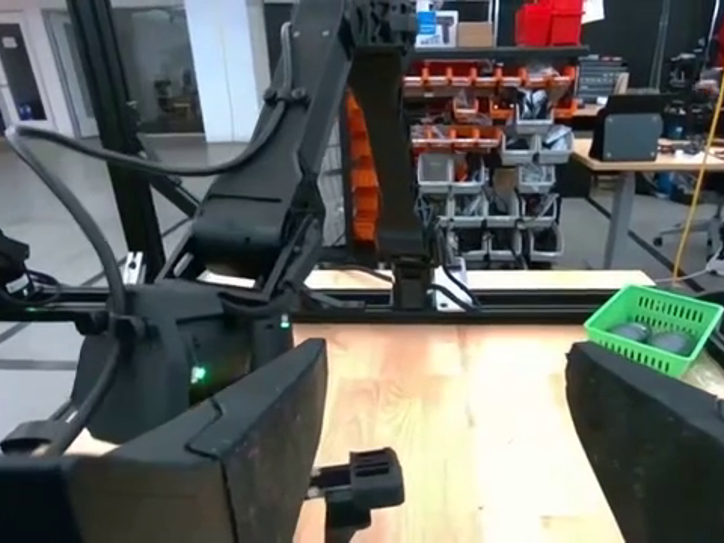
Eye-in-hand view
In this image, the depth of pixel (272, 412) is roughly 73 millimetres.
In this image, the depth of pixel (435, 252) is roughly 651 millimetres.
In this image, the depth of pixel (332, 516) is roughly 305 millimetres.
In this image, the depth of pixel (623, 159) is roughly 2007 millimetres.
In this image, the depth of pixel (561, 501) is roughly 387 millimetres.
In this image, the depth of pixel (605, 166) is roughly 2007 millimetres.
